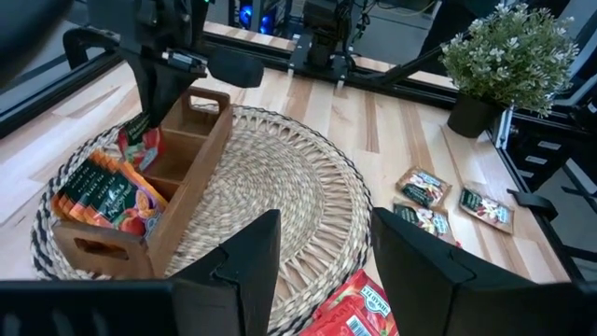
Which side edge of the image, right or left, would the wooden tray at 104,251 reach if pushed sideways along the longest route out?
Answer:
right
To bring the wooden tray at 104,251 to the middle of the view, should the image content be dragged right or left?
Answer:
right
